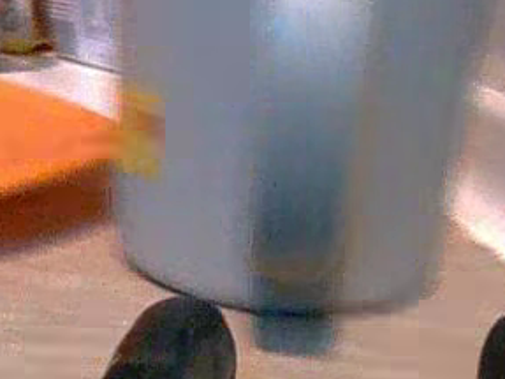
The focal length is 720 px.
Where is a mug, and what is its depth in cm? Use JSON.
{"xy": [303, 13], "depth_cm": 11.1}
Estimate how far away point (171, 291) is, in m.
0.142
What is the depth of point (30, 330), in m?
0.122
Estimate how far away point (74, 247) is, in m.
0.155
